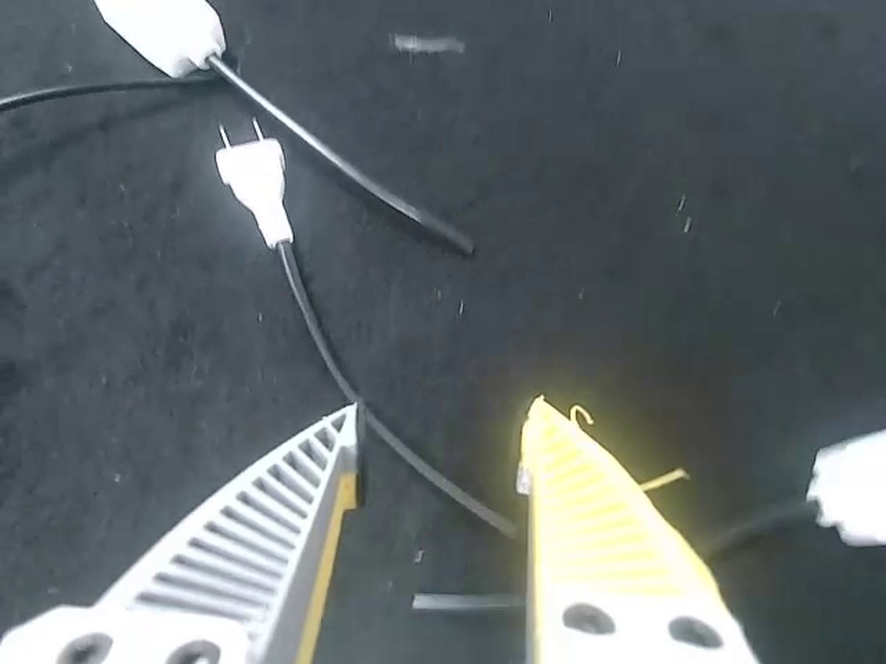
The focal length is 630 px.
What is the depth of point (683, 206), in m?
0.247
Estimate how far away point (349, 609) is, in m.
0.181
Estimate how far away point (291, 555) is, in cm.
8.4
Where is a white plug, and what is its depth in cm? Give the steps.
Location: (847, 484)
Endpoints: (846, 441), (846, 542)
Apparent size = 542 - 441 = 101 px
Real size: about 3.2 cm
Distance = focal length * real size / apparent size = 630 * 3.2 / 101 = 20.0 cm
